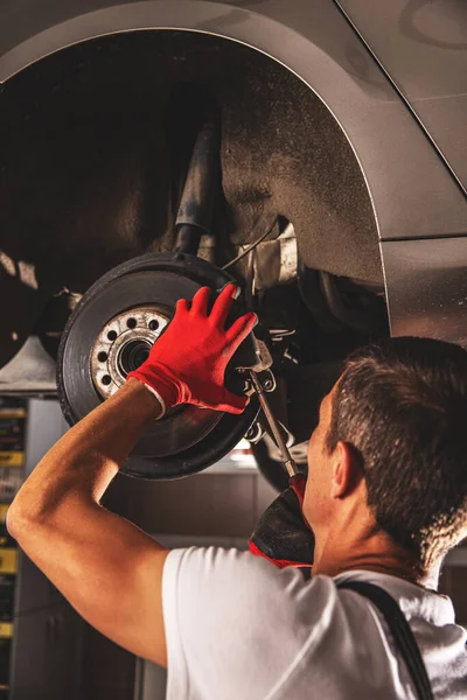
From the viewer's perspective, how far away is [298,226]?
119 cm

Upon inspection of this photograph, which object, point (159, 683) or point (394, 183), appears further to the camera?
point (159, 683)

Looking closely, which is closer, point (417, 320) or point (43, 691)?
point (417, 320)

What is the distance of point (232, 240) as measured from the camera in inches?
54.1

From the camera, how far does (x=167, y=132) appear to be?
4.45 feet

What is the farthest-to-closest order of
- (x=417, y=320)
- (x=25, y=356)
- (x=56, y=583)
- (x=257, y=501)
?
(x=257, y=501) → (x=25, y=356) → (x=417, y=320) → (x=56, y=583)

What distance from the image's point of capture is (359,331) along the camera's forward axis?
1520 millimetres

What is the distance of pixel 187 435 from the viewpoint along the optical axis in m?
1.04

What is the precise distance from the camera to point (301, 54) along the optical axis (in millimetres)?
946

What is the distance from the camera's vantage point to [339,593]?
0.65 m

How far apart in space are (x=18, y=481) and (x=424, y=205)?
121 inches

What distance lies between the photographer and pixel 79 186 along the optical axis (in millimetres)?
1417

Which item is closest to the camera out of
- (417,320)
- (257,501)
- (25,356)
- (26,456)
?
(417,320)

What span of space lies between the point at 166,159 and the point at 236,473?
3.26m

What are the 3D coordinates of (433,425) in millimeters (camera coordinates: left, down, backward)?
(-204, 77, -705)

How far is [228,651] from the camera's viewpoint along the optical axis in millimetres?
624

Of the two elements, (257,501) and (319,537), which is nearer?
(319,537)

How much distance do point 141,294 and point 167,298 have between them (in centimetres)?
4

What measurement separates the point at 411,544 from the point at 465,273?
0.36 m

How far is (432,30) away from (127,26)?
1.43 ft

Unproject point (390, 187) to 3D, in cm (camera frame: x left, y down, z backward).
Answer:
(-21, -21, -91)

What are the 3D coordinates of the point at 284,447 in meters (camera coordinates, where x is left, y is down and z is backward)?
(-0.08, 0.15, -1.04)

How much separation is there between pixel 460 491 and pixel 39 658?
3665 mm
